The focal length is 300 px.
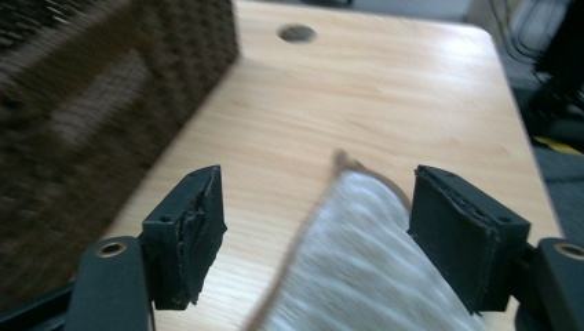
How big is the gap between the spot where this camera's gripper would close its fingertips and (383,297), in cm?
10.8

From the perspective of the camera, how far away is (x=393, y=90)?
0.32 m

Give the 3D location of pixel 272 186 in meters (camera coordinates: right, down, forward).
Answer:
(-0.015, 0.016, 0.238)

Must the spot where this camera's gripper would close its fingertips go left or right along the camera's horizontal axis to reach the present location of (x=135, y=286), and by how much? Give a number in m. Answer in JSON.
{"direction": "left", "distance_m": 0.037}

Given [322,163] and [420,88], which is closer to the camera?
[322,163]

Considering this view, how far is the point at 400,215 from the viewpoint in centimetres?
21.7

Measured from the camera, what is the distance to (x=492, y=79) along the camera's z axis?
33.4 cm

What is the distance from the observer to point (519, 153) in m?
0.26

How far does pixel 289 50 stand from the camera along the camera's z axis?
0.37 metres

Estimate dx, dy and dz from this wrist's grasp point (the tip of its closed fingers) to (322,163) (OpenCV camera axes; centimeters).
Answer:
(1.8, -1.1, 14.0)

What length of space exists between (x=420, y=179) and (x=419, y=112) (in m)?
0.23

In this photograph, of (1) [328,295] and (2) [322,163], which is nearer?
(1) [328,295]

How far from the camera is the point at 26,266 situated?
0.526ft

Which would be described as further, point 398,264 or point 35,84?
point 398,264

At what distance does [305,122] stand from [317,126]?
0.50 inches

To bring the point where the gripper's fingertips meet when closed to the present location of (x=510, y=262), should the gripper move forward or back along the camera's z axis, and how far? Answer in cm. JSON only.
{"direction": "back", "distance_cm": 4.5}

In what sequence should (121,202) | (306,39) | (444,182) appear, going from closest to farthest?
(444,182) → (121,202) → (306,39)

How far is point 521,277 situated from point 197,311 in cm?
17.0

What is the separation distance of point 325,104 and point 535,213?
19.6 centimetres

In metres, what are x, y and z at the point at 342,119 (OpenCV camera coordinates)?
(0.050, -0.045, 0.288)

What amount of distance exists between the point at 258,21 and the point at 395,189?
31.8cm

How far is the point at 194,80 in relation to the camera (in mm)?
278

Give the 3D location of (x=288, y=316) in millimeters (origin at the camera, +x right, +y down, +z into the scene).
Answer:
(-1, 88, 174)

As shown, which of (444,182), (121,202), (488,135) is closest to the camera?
(444,182)

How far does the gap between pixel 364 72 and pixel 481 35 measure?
19.6 cm

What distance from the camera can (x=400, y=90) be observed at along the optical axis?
0.32 meters

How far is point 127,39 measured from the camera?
7.55 inches
